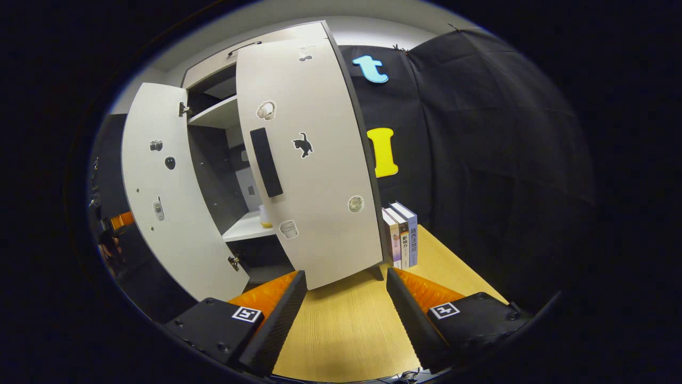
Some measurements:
Camera-to-surface at (222,116) range? Round it. Write numbers in words. Forty-two centimetres
Can you tell if the surface at (385,112) is more than 40 centimetres away from the camera? Yes
what depth is the surface at (267,96) at
Round it. Write numbers in words. Twenty-six centimetres
What's the distance from my viewpoint to the surface at (454,167)? Round it. Write numbers in words. Eighty-three centimetres
the depth at the surface at (373,109)? Round it. Write numbers in words. Eighty-one centimetres
Is the surface at (383,206) nearer to the camera than the surface at (233,121), or the other way round? The surface at (233,121)
Calculate the distance from the surface at (267,96) to the surface at (222,116). Round it. Write numbers in words. Thirty-two centimetres
